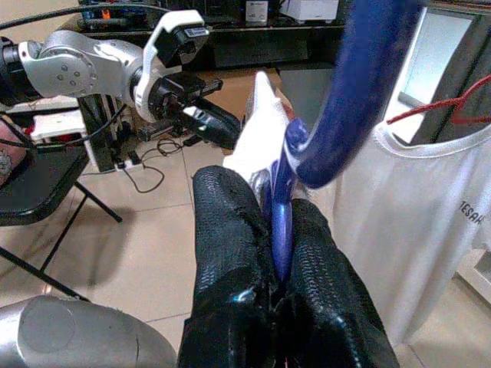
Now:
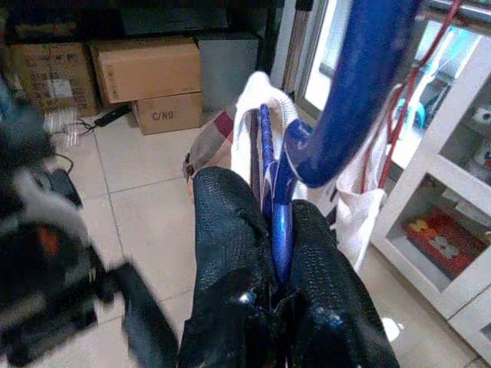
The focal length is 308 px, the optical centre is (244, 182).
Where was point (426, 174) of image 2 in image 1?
out of view
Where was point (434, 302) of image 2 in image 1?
out of view
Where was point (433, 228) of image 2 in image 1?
out of view
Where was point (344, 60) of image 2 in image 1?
on the gripper
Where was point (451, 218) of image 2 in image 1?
out of view
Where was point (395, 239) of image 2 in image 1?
[486, 271]
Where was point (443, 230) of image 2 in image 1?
out of view
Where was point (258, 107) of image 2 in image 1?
moved
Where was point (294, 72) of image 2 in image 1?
hidden
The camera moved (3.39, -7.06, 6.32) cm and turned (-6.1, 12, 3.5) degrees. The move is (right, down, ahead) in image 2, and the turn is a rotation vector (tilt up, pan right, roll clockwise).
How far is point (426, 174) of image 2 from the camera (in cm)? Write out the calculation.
In image 1: out of view, so can't triangulate
Depth ≈ 86.7 cm
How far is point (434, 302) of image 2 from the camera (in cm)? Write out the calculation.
In image 1: out of view, so can't triangulate
Depth ≈ 91.3 cm
